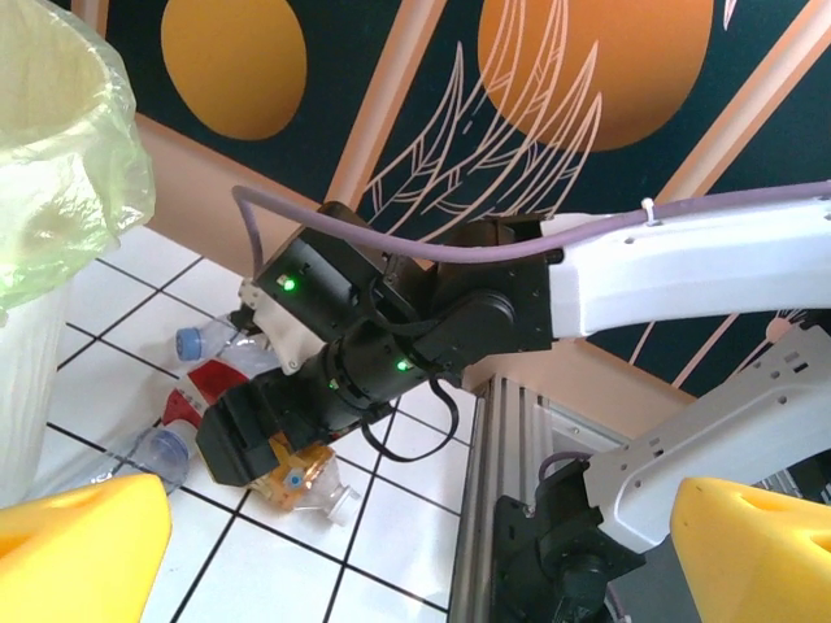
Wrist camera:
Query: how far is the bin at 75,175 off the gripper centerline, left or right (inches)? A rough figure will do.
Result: left: 5 inches
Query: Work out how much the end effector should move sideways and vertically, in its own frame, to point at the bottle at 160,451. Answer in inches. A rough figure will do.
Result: left: 8 inches, down: 8 inches
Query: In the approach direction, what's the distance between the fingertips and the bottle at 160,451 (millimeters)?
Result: 243 millimeters
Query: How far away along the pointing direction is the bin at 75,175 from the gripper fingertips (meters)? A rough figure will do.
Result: 0.12 meters
